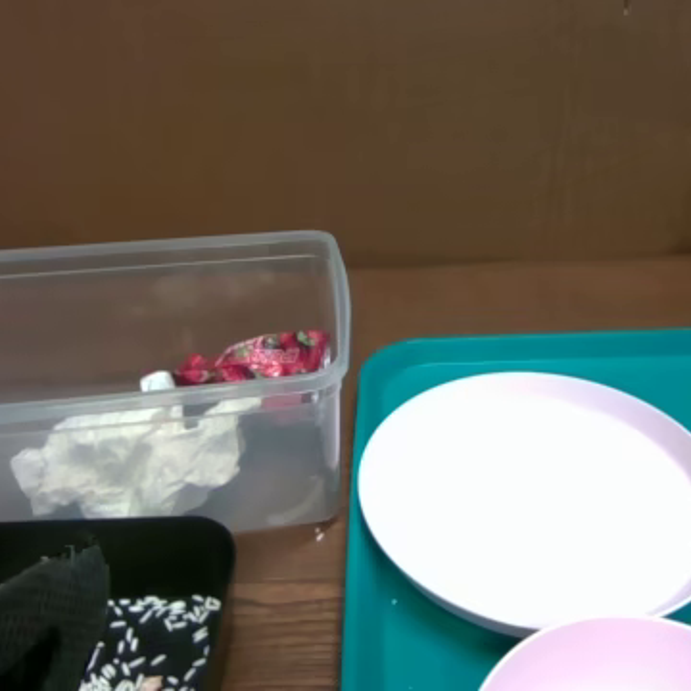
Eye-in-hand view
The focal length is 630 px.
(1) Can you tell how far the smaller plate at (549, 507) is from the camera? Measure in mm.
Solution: 325 mm
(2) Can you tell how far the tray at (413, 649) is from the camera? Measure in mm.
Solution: 264 mm
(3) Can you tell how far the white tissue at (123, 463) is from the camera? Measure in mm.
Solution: 278 mm
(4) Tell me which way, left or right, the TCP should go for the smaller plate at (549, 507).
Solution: Right
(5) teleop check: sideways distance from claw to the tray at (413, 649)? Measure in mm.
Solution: Right by 3 mm
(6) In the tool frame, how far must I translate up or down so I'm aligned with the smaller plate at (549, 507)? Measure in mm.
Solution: Down by 146 mm
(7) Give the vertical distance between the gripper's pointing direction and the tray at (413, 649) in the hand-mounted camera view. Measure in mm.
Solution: Down by 159 mm
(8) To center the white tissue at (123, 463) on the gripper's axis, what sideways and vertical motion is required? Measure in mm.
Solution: Left by 127 mm, then down by 97 mm
